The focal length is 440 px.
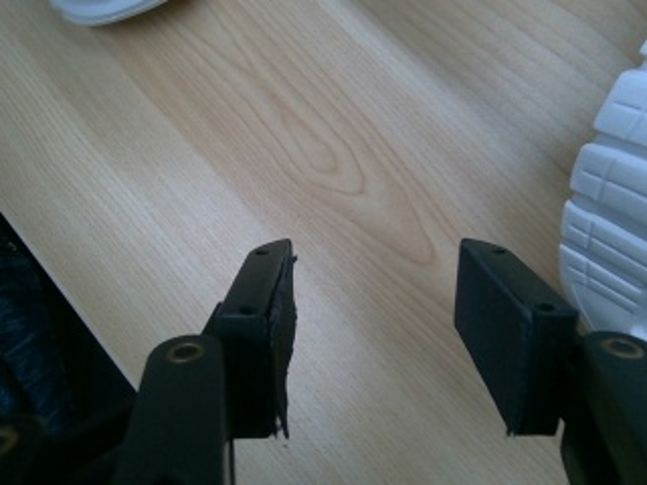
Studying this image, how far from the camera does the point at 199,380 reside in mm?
63

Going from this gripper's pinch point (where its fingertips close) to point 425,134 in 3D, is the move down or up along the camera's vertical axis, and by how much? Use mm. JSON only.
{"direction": "up", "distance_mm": 47}

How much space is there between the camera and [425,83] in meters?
0.165

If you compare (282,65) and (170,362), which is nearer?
(170,362)

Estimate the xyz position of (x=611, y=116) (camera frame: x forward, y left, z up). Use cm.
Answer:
(10.6, -7.2, 3.1)

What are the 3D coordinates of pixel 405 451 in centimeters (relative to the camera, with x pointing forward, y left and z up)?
(15.5, -2.9, -7.4)

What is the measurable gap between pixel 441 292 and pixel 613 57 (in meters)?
0.104

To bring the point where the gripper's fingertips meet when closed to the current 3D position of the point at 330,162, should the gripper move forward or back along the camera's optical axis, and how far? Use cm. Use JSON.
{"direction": "forward", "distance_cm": 5.8}

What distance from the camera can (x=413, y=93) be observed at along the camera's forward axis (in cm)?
16.6

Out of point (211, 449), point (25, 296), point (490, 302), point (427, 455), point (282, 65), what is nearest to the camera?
point (211, 449)

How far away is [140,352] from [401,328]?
0.104 meters

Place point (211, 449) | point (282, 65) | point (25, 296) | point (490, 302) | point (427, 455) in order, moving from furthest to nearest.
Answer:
point (25, 296) > point (282, 65) > point (427, 455) > point (490, 302) > point (211, 449)

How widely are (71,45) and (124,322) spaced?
0.125 metres

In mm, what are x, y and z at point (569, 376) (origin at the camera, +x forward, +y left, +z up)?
(71, -41, -22)

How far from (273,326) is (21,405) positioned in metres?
0.223

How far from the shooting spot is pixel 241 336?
0.242 ft

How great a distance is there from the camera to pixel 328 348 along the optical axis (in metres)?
0.163

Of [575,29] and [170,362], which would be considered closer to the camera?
[170,362]

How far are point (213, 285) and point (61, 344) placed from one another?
5.24 inches

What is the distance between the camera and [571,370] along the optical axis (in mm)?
71

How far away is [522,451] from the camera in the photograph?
0.147m

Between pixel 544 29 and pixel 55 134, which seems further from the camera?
pixel 55 134

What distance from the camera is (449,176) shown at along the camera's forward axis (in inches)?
6.31

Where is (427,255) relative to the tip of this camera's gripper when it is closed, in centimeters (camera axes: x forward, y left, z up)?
(4.8, -2.5, 0.2)

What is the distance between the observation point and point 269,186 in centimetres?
17.4

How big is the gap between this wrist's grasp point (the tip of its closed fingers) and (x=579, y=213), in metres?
0.058

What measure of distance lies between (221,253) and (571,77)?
146 mm
